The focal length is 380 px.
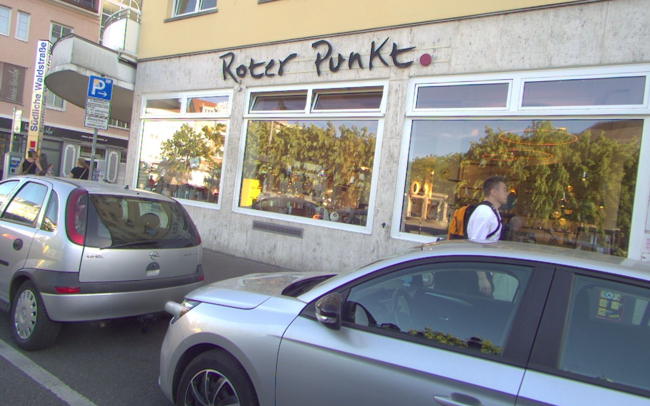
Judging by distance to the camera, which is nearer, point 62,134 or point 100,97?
point 100,97

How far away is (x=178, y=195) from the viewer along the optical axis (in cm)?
925

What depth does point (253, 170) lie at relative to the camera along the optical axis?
28.2 ft

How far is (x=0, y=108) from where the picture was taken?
21.9m

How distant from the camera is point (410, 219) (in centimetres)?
642

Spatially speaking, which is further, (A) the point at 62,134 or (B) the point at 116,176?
(B) the point at 116,176

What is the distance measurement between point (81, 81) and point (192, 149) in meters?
3.17

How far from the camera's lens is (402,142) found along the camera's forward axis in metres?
6.42

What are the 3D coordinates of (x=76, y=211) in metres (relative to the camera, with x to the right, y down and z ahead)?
(-2.17, 0.08, 3.35)

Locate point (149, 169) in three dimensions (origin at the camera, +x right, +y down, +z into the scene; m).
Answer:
(-4.73, -0.87, 10.37)

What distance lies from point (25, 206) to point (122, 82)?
7.62 m

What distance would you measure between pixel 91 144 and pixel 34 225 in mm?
24995

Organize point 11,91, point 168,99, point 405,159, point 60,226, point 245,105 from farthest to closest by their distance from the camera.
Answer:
point 11,91
point 168,99
point 245,105
point 405,159
point 60,226

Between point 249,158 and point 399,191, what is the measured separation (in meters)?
3.62

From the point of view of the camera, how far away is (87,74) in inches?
367

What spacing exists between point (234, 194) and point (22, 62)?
2240 centimetres

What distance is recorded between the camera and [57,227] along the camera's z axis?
12.1ft

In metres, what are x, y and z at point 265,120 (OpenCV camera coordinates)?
(-1.24, -1.64, 7.96)

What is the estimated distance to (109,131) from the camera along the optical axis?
7.50m

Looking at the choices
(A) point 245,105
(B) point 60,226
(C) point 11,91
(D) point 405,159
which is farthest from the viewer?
(C) point 11,91

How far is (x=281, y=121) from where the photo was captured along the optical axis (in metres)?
7.80

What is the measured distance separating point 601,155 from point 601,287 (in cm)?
1106

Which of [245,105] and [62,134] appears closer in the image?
[245,105]
